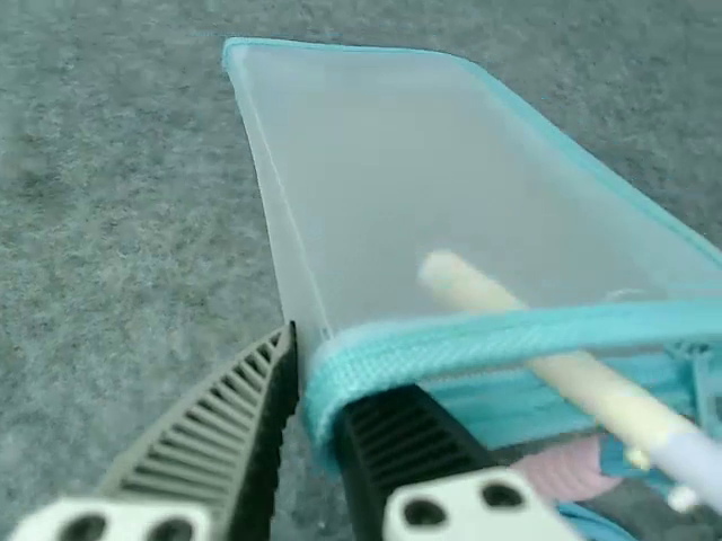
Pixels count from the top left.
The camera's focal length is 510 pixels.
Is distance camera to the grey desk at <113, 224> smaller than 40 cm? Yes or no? yes
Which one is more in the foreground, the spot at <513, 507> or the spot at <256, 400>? spot at <513, 507>
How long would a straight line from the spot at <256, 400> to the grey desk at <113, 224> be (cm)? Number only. 13.0
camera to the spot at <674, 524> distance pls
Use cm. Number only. 17.2
